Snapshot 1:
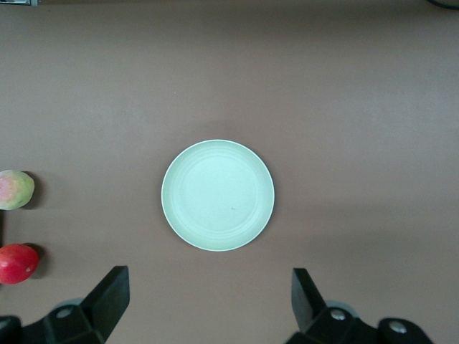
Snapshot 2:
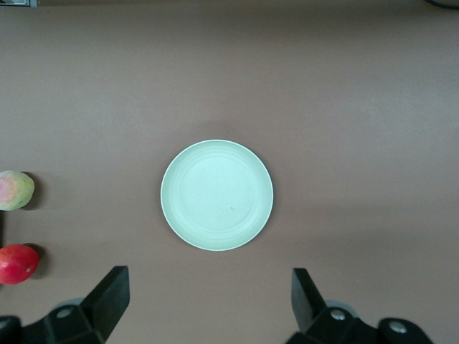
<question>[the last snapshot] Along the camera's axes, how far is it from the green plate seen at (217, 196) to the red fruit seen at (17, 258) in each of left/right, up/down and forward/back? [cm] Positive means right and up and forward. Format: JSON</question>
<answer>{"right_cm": -38.9, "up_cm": -11.8, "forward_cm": -3.7}</answer>
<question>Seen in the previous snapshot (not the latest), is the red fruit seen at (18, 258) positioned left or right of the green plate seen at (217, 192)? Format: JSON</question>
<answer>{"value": "left"}</answer>
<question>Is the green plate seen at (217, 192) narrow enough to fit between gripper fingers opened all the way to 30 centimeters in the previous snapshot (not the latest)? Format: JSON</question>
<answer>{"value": true}</answer>
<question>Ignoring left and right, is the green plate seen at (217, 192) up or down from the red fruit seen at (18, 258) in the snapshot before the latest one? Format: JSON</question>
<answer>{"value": "up"}</answer>
